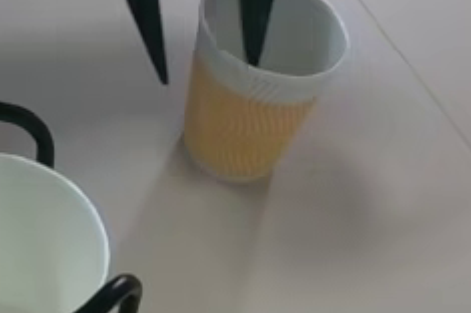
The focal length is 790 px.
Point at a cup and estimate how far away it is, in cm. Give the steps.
Location: (245, 113)
Endpoints: (193, 71), (324, 89)
Span in pixels = √((324 - 193)² + (89 - 71)²) = 132 px
Actual span ≈ 6.3 cm
Depth = focal length · actual span / span in pixels = 790 · 6.3 / 132 = 37.7 cm
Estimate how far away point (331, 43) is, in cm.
38.9
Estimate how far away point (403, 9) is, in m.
0.575
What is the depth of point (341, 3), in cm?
55.5
